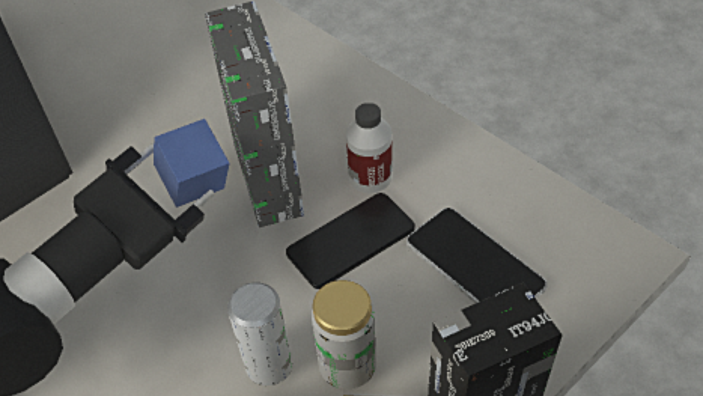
Q: Which is the more distant of the phone @ (470, 258) and the box @ (491, 363)?
A: the phone
Q: how much deeper in the frame is the surface at (74, 60) than the bottle @ (369, 149)
[m]
A: about 0.25 meters
Q: Which is more close to camera, the can @ (261, 333) or the surface at (401, 219)?
A: the can @ (261, 333)
Q: I'm checking: the surface at (277, 178) further than 2.3 meters from the camera? Answer yes or no.
A: no
Q: Looking at this photo, what's the depth of the surface at (648, 137) in m?
A: about 2.10 meters
Q: Guess how far the surface at (267, 303) is from the lens. [m]
A: about 0.84 meters
Q: How far is the bottle @ (369, 149) away from the phone @ (470, 258) in m?
A: about 0.17 meters
